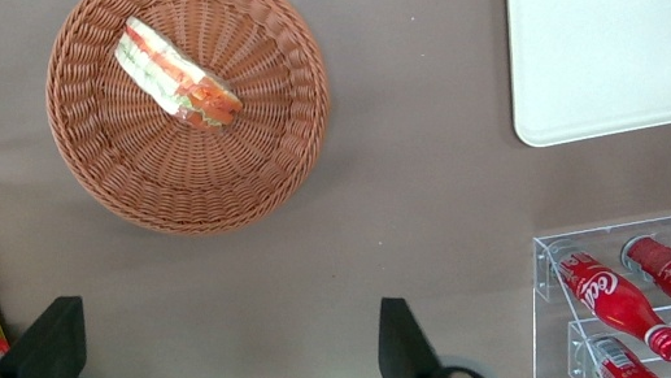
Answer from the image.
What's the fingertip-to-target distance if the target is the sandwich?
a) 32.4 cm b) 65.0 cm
a
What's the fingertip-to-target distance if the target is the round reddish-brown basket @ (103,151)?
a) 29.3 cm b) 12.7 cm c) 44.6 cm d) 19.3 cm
c
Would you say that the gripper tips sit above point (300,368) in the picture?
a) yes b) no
a
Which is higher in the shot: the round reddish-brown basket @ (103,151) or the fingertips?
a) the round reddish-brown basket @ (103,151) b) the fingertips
a
